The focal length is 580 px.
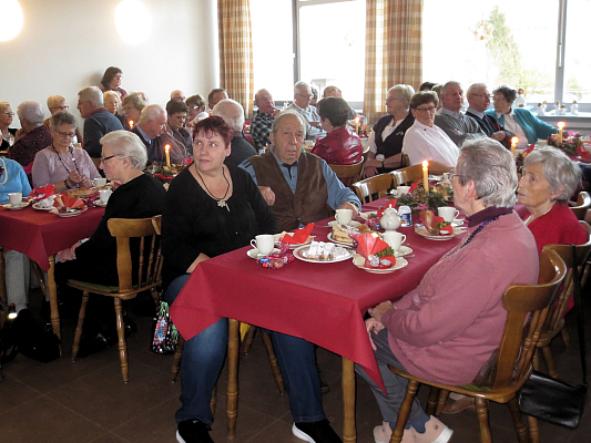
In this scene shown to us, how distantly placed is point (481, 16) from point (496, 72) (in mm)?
808

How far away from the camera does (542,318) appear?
1849 mm

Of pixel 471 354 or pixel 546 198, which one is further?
pixel 546 198

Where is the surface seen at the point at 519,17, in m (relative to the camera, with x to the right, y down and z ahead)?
(2.97, -2.73, 7.99)

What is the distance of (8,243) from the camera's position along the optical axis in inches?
115

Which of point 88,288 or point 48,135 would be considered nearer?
point 88,288

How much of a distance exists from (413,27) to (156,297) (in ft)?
21.5

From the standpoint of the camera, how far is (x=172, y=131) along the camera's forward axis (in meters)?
5.11

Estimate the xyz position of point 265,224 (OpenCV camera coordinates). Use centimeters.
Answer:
(-14, 1, 268)

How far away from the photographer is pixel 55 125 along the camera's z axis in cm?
381

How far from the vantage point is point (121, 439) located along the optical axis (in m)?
2.21

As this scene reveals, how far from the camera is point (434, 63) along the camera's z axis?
337 inches

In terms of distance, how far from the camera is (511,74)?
26.9ft

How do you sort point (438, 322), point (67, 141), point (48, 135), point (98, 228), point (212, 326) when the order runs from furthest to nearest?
point (48, 135) > point (67, 141) > point (98, 228) > point (212, 326) > point (438, 322)

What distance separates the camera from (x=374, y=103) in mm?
8556

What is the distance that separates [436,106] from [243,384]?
2622mm

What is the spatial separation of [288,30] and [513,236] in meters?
8.67

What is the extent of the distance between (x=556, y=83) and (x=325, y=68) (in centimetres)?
344

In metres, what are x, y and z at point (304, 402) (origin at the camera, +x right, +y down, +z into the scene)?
(0.03, 0.68, 2.17)

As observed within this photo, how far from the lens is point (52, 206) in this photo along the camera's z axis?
3.05 meters

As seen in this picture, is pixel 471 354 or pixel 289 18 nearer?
pixel 471 354

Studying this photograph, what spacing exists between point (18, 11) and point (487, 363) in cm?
677

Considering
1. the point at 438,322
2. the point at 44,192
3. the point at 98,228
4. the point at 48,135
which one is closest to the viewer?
the point at 438,322
